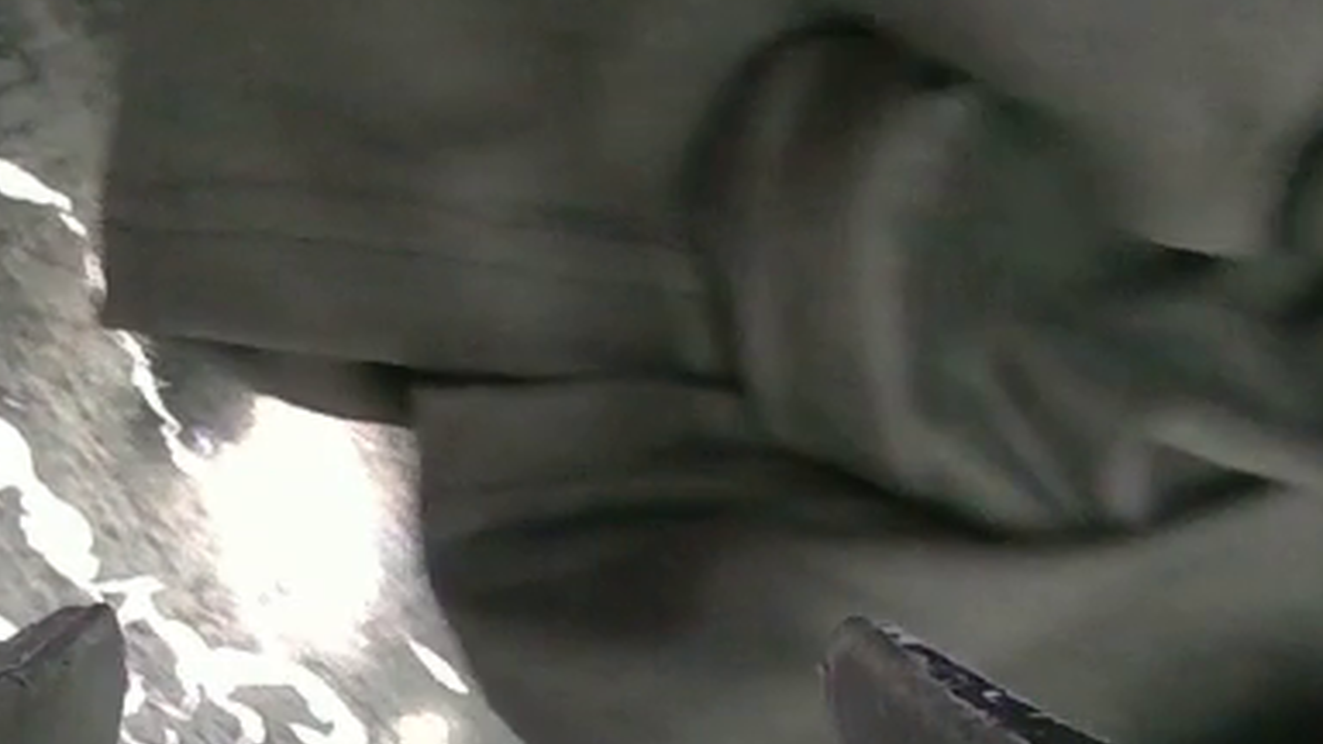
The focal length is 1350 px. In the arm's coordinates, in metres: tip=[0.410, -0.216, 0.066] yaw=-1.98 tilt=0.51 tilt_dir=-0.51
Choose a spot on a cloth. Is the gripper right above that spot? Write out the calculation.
Cloth: at (921, 139)
Spot straight below the gripper: (461, 488)
Offset right in the image ≈ 0.056 m
Offset up in the image ≈ 0.053 m
Image right, in the arm's axes = (cos(yaw), sin(yaw)) = (cos(-1.98), sin(-1.98)) = (-0.398, -0.917)
Image up, in the arm's axes = (-sin(yaw), cos(yaw)) = (0.917, -0.398)
Move = offset right × image right + offset up × image up = 0.056 × (-0.398, -0.917) + 0.053 × (0.917, -0.398) = (0.026, -0.072) m
New position = tip + move = (0.410, -0.216) + (0.026, -0.072) = (0.436, -0.288) m
Length of the move = √(0.026² + (-0.072)²) = 0.077 m
Lined up (within 0.02 m)? 0.077 ≥ 0.02, so no
